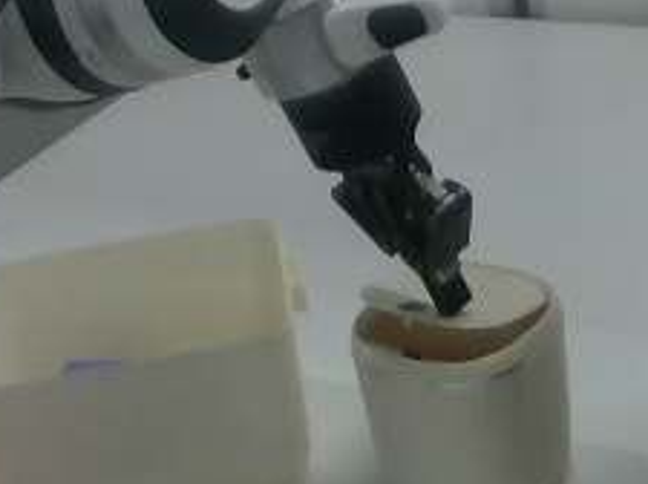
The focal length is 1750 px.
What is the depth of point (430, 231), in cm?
104.7
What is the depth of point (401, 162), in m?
1.029
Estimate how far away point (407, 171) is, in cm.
103.0
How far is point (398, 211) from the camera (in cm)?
105.8
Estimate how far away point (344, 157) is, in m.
1.023
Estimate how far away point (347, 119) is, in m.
1.009
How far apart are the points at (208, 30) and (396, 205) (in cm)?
20.2
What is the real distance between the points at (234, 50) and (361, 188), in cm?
17.4
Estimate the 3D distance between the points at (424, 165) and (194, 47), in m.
0.189
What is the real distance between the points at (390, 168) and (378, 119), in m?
0.032
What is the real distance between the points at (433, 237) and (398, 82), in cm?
9.4
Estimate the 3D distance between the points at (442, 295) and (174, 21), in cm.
28.8
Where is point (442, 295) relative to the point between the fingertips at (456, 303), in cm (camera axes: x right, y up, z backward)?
-0.9, 0.4, 1.7
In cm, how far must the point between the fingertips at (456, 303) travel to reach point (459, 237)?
6.2
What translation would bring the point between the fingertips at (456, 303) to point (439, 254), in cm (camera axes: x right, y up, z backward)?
-1.0, 2.6, 6.0
